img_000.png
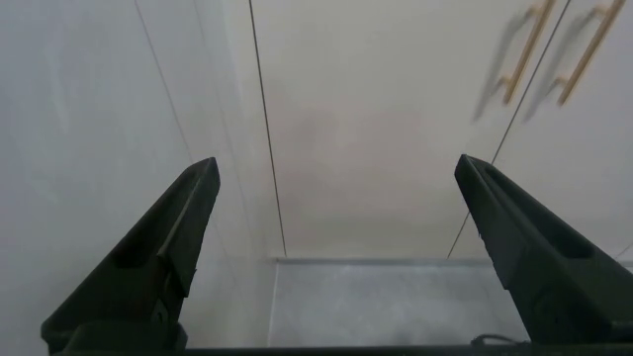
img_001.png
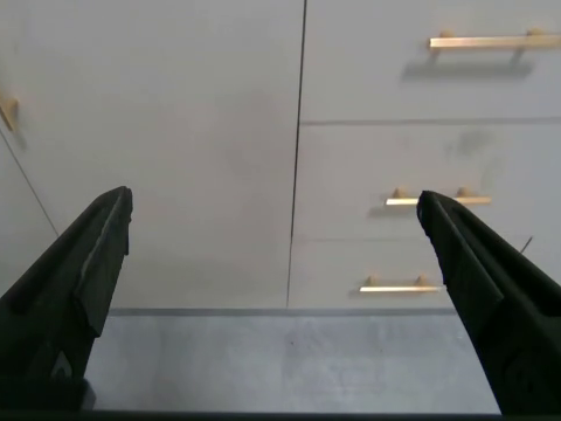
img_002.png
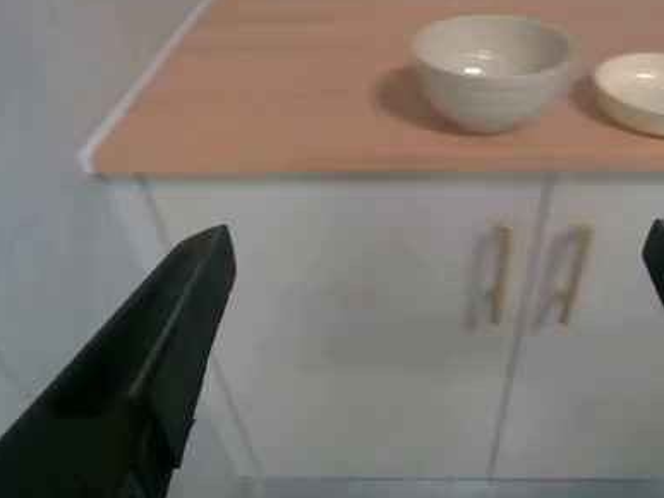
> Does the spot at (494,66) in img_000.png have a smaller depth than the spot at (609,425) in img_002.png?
yes
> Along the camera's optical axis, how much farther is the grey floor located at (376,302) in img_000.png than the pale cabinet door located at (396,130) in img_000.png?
approximately 29.5 cm
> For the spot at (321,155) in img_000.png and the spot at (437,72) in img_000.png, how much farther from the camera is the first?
approximately 10.5 cm
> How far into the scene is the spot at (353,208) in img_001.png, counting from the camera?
approximately 61.5 cm
